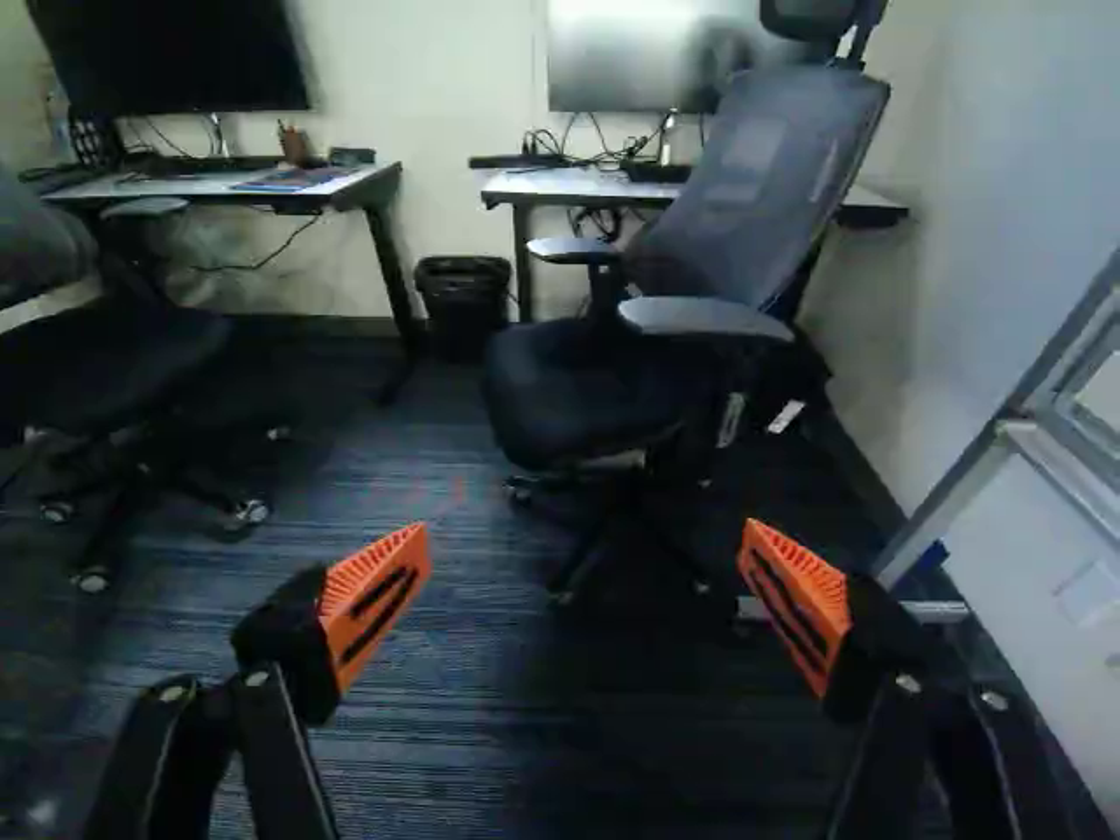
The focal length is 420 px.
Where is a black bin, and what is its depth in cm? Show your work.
Position in the image: (464, 289)
Edge pixels: (462, 256), (462, 361)
Span in the image = 361 - 256 = 105 px
True span ~ 42.6 cm
Depth = focal length * true span / span in the image = 420 * 42.6 / 105 = 170.4 cm
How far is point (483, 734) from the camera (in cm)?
82.0
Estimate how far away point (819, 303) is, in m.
1.586
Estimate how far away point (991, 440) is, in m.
0.595
